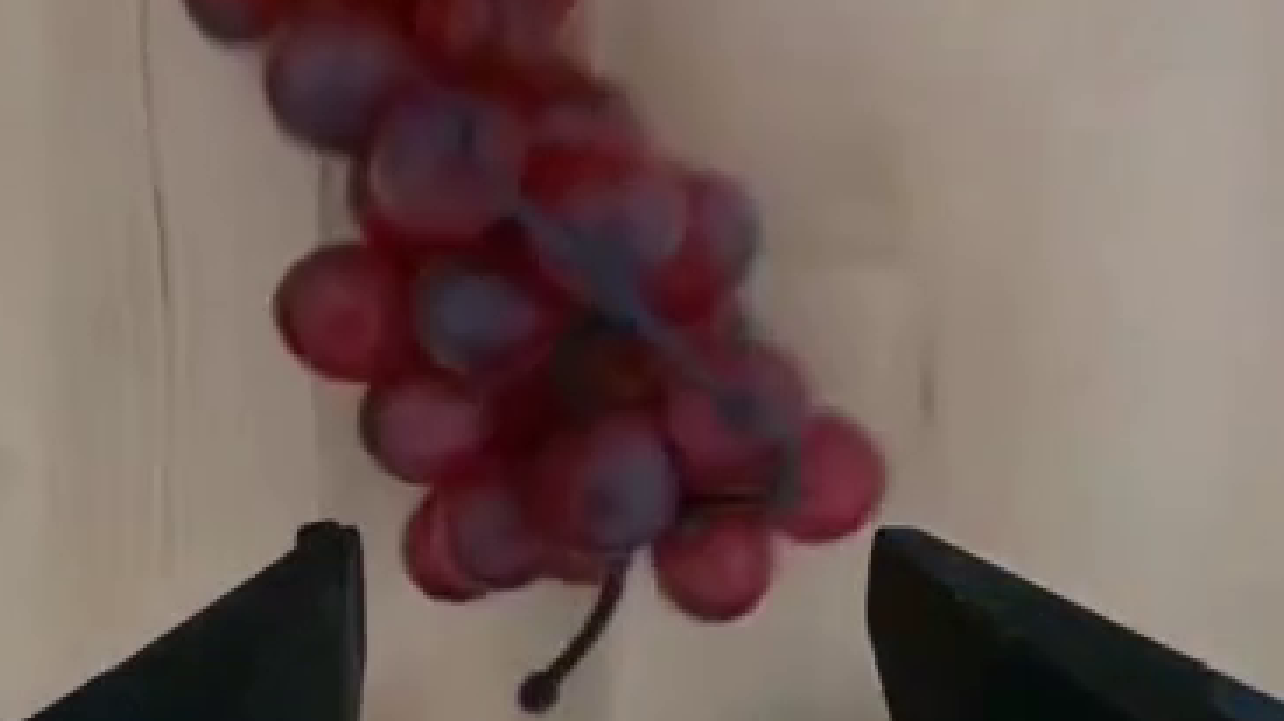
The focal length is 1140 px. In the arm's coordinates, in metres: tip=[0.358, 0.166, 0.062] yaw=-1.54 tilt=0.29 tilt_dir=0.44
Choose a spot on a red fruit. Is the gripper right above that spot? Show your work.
Red fruit: at (337, 302)
Going straight down, the gripper lands at: (643, 507)
Offset right in the image: about -0.037 m
Offset up in the image: about 0.024 m
Image right, in the arm's axes = (cos(yaw), sin(yaw)) = (cos(-1.54), sin(-1.54)) = (0.031, -1.000)
Image up, in the arm's axes = (-sin(yaw), cos(yaw)) = (1.000, 0.031)
Move = offset right * image right + offset up * image up = -0.037 * (0.031, -1.000) + 0.024 * (1.000, 0.031) = (0.023, 0.038) m
New position = tip + move = (0.358, 0.166) + (0.023, 0.038) = (0.381, 0.204) m
Length of the move = sqrt(0.023^2 + 0.038^2) = 0.044 m
Lined up (within 0.02 m)? 0.044 >= 0.02, so no
